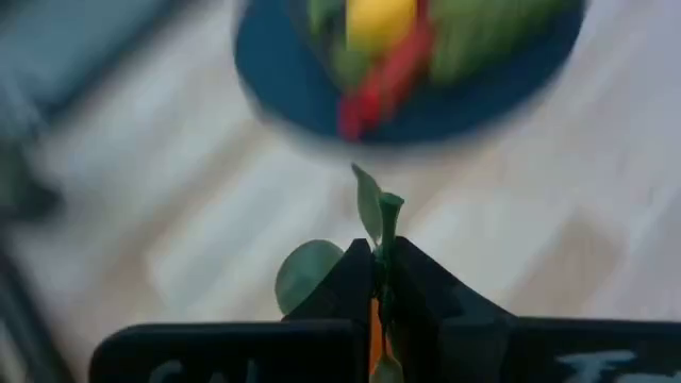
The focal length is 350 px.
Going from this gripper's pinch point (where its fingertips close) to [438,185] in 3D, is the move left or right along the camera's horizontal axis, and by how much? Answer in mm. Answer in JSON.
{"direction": "right", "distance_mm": 74}

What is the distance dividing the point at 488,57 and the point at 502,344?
0.351m

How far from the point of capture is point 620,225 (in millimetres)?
269

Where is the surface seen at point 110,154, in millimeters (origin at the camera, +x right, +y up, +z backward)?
(-265, 46, -387)

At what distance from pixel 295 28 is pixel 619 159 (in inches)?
13.57

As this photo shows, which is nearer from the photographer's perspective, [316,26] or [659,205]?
[659,205]

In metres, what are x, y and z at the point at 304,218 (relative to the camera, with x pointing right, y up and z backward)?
(-0.036, -0.022, -0.320)

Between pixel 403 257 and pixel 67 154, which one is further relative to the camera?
pixel 67 154

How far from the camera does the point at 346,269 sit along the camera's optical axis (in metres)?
0.081

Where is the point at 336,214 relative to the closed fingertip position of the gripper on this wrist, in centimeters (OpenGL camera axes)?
(-1.7, 0.2, -20.6)

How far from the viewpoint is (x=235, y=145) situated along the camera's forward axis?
0.360m

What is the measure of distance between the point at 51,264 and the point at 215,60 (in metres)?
0.281

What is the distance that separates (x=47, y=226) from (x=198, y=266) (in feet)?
0.637

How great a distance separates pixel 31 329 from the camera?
326 mm

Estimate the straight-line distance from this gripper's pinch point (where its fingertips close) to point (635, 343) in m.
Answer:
0.077

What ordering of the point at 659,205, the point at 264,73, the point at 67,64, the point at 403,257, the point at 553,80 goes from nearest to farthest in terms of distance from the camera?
the point at 403,257, the point at 659,205, the point at 553,80, the point at 264,73, the point at 67,64

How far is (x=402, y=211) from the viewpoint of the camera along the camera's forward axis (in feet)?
1.001

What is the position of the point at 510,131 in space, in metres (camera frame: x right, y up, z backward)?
(0.150, 0.058, -0.310)

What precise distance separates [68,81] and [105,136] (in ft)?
0.334

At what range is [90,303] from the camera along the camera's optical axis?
0.332m

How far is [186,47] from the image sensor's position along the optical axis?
0.418 meters

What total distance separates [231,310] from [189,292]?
4.6cm

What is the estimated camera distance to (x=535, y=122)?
0.308 meters

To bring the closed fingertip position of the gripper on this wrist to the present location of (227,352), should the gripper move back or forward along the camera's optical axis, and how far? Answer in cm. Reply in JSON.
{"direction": "back", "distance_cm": 7.4}

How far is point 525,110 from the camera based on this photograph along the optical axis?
1.029 ft

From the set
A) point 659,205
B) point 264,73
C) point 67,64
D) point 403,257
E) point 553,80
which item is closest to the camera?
point 403,257

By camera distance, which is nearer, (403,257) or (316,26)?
(403,257)
